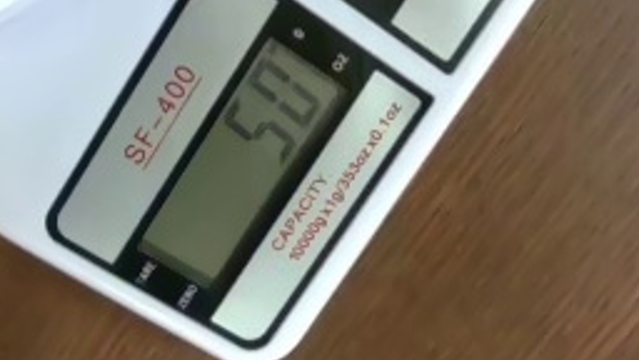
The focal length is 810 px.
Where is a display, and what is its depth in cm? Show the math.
Location: (260, 141)
Opposite edges: (178, 270), (309, 63)
Span in the image = sqrt((309 - 178)^2 + (270 - 63)^2) = 245 px
True span: about 5.2 cm
Distance = focal length * true span / span in the image = 810 * 5.2 / 245 = 17.2 cm
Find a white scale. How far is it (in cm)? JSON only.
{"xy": [165, 66], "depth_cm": 16.5}
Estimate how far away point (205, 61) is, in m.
0.166
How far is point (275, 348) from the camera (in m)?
0.183
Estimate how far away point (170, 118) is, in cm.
16.8
